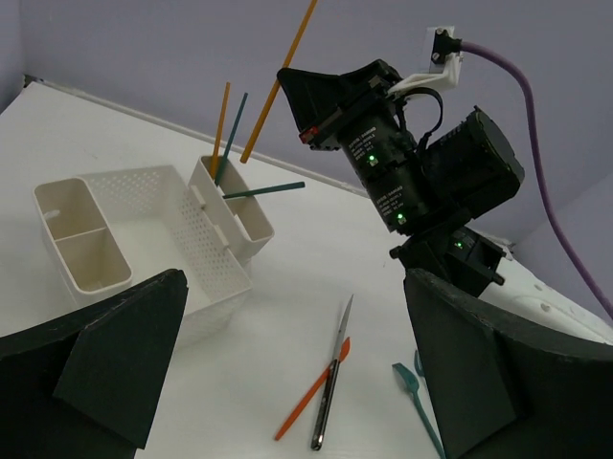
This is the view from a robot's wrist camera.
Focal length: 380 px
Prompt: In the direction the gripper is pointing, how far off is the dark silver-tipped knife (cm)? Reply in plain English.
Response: Close to 6.5 centimetres.

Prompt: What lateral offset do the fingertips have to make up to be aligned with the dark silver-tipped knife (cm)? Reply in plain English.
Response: Approximately 3.1 centimetres right.

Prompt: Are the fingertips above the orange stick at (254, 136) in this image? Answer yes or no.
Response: No.

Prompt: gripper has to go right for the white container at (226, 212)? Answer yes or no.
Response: No.

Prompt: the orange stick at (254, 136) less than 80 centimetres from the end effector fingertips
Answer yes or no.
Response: Yes.

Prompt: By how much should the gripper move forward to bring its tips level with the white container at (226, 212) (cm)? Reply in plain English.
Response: Approx. 19.8 centimetres.

